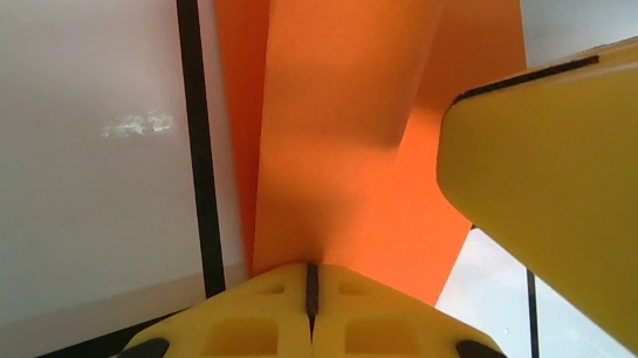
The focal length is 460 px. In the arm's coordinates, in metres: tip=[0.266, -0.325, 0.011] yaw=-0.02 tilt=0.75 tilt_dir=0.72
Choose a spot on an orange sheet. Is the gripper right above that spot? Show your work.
Orange sheet: pixel (378, 69)
Going straight down, the gripper lands at: (303, 283)
Offset right in the image ~ 0.009 m
Offset up in the image ~ 0.043 m
Image right, in the arm's axes = (cos(yaw), sin(yaw)) = (cos(-0.02), sin(-0.02)) = (1.000, -0.020)
Image up, in the arm's axes = (-sin(yaw), cos(yaw)) = (0.020, 1.000)
Move = offset right * image right + offset up * image up = 0.009 * (1.000, -0.020) + 0.043 * (0.020, 1.000) = (0.010, 0.043) m
Target = tip + move = (0.266, -0.325) + (0.010, 0.043) = (0.276, -0.282) m
Length of the move = sqrt(0.010**2 + 0.043**2) = 0.044 m
Lined up (within 0.02 m)? 0.044 >= 0.02, so no
